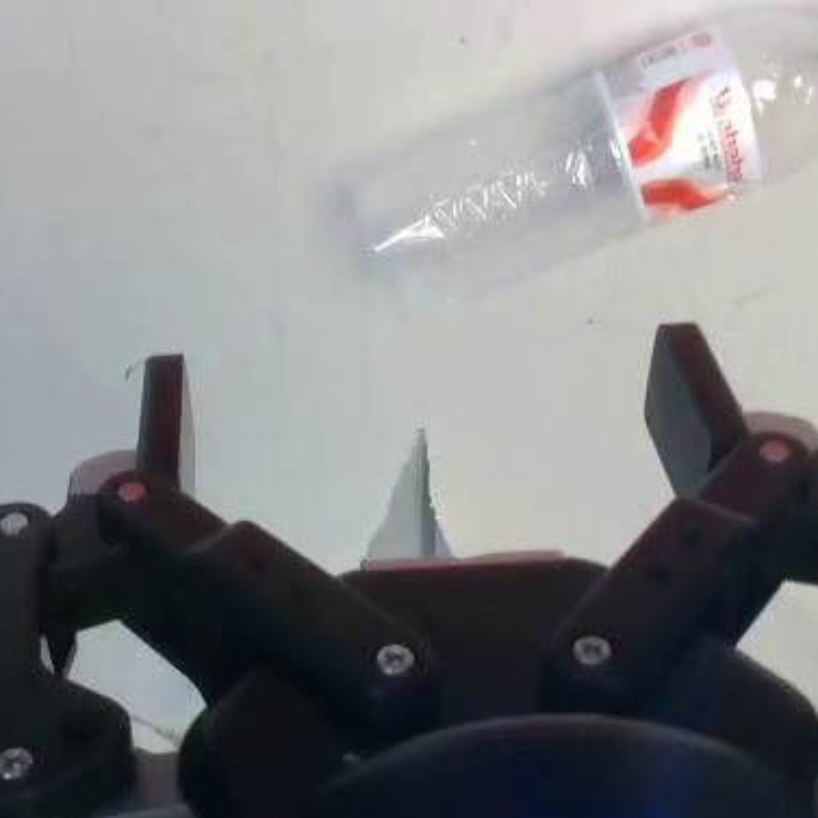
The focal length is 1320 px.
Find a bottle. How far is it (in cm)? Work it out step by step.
Pixel: (712, 113)
Edges: (619, 61), (680, 212)
Size in the image = sqrt((680 - 619)^2 + (212 - 61)^2) = 163 px
Actual size ≈ 6.8 cm
Distance = focal length * actual size / size in the image = 1320 * 6.8 / 163 = 55.1 cm
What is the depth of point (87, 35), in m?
0.540
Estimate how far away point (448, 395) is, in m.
0.679
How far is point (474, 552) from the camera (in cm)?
75.5
